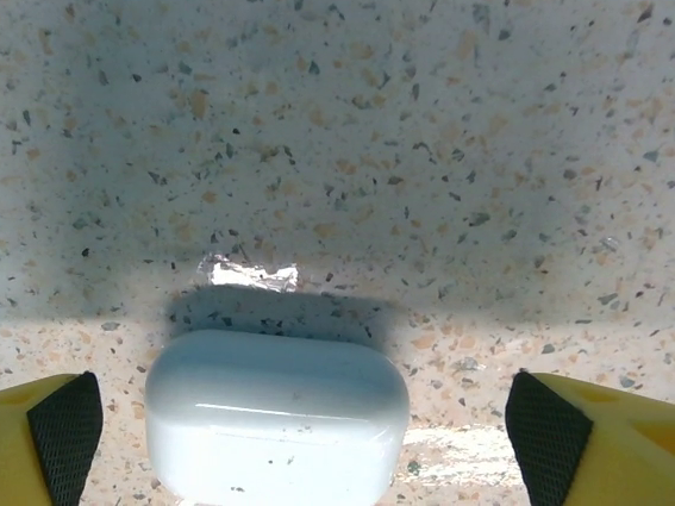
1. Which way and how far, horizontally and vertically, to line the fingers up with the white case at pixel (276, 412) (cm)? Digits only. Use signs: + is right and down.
[-0.5, +0.7]
